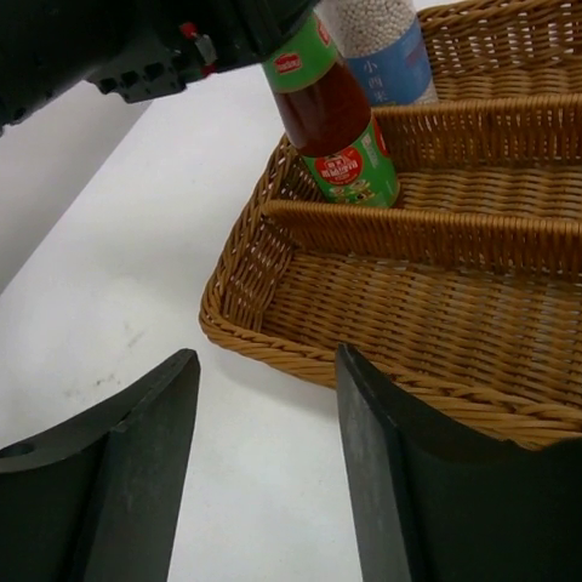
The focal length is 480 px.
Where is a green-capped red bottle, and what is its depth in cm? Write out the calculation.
Location: (332, 127)
Edge pixels: (291, 141), (367, 102)
Apparent size = sqrt((367 - 291)^2 + (141 - 102)^2) = 85 px
True size ≈ 5.0 cm
Distance = focal length * true size / apparent size = 480 * 5.0 / 85 = 28.2 cm
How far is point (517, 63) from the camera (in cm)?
35.1
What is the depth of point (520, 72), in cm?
35.2
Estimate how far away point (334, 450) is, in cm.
29.0
